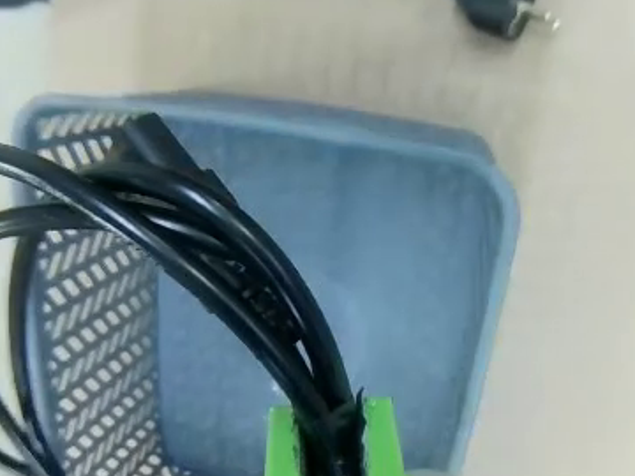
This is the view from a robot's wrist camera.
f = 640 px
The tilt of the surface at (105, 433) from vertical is 2 degrees.
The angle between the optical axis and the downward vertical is 24 degrees.
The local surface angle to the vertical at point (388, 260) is 89 degrees.
